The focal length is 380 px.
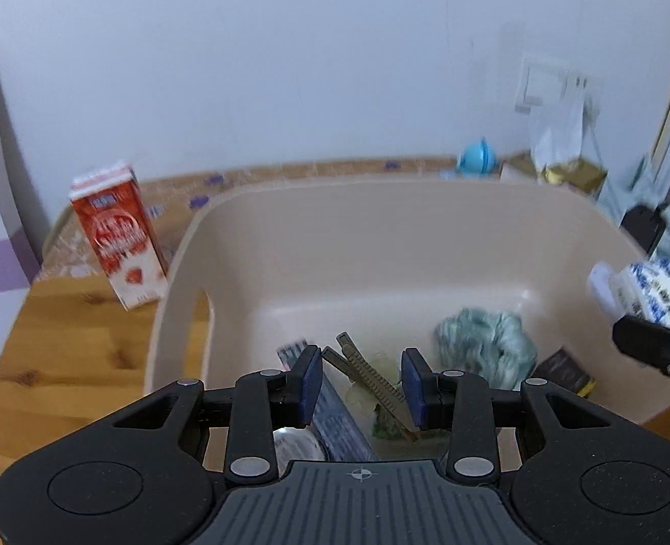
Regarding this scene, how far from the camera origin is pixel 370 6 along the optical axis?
379mm

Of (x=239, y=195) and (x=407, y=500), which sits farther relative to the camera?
(x=239, y=195)

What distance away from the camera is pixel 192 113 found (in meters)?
0.448

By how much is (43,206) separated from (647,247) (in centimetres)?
82.5

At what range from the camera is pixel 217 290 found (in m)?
0.250

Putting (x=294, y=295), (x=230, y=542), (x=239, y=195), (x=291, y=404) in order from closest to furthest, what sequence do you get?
(x=230, y=542) → (x=291, y=404) → (x=239, y=195) → (x=294, y=295)

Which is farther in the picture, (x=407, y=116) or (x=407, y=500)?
(x=407, y=116)

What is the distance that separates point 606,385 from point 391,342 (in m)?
0.176

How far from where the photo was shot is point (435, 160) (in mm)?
525

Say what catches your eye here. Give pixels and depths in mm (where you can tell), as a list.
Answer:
- utility knife (371, 372)
- milk carton (118, 237): 277 mm

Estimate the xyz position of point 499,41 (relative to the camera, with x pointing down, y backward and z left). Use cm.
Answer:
(-31.8, -41.5, -22.1)

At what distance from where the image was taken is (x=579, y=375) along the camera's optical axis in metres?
0.226

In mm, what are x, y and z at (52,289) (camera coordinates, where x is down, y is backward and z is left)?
(20, -343, 322)

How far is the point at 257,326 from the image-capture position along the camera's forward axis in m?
0.305

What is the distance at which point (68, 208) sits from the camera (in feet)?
1.510

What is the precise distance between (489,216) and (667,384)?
184 millimetres

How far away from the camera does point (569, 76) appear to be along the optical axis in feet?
1.464

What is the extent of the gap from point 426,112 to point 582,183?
0.767 ft
